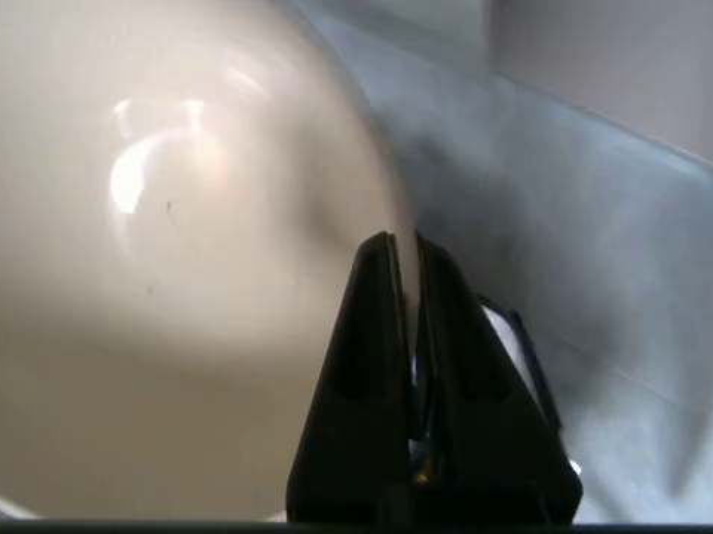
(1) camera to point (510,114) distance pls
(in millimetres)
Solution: 652mm.
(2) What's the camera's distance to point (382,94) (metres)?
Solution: 0.692m.
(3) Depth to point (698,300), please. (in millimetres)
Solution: 603mm.
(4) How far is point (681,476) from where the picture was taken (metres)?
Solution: 0.614m.
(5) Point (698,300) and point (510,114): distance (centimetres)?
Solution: 34.0cm.
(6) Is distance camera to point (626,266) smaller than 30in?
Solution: Yes.
